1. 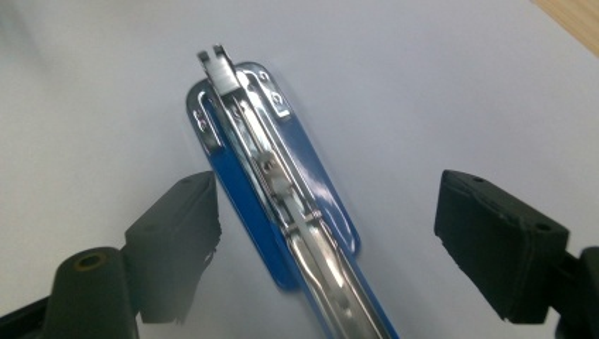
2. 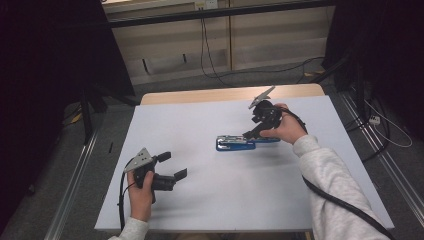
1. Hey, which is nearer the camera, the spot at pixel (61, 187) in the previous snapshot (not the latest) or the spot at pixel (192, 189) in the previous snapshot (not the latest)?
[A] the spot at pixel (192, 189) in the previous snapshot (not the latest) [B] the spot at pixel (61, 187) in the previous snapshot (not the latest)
[A] the spot at pixel (192, 189) in the previous snapshot (not the latest)
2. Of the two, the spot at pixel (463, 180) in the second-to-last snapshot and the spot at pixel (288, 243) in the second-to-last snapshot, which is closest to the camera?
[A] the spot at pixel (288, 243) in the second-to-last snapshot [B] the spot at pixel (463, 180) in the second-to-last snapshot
[B] the spot at pixel (463, 180) in the second-to-last snapshot
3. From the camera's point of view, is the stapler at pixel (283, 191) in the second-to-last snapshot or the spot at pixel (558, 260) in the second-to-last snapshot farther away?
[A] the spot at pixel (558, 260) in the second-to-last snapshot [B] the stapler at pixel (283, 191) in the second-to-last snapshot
[B] the stapler at pixel (283, 191) in the second-to-last snapshot
